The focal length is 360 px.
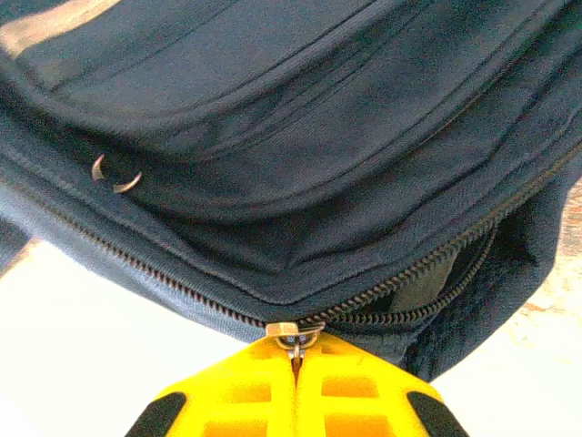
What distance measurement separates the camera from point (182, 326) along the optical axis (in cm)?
19.4

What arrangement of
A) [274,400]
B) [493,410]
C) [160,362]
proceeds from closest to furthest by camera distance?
1. [274,400]
2. [493,410]
3. [160,362]

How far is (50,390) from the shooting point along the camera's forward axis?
0.661 ft

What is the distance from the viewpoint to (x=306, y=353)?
79mm

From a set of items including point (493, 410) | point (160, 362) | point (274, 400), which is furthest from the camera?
point (160, 362)

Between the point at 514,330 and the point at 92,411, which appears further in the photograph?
the point at 92,411

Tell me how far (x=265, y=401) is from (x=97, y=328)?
0.170 meters

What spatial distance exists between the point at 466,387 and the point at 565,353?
4.7cm

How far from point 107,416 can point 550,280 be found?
24.1 cm

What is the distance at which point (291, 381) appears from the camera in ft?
0.222

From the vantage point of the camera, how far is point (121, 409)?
0.194 metres

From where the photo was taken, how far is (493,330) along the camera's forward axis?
16.2cm

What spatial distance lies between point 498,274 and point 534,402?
0.063 meters

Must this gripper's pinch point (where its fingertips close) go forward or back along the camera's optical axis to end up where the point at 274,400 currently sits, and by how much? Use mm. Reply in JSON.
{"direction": "back", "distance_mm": 32}

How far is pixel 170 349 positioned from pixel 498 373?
0.167m

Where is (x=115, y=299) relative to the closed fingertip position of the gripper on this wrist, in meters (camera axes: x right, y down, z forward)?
(-0.102, 0.010, 0.108)

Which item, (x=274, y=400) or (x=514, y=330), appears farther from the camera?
(x=514, y=330)

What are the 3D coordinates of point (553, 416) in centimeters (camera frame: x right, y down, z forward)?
(12.0, 9.1, 16.2)

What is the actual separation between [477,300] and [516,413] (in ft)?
0.187

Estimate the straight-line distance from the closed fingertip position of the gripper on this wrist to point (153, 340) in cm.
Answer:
13.2

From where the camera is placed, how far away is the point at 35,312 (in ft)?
0.684

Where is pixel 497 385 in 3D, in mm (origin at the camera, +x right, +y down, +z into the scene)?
(98, 79, 167)

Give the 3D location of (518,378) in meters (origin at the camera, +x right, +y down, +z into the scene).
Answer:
(0.107, 0.075, 0.166)

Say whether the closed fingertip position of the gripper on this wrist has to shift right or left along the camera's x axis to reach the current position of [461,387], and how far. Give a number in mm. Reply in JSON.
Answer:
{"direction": "right", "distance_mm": 80}

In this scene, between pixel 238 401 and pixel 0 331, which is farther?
pixel 0 331

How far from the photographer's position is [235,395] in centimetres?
7.2

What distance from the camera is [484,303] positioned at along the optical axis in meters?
0.162
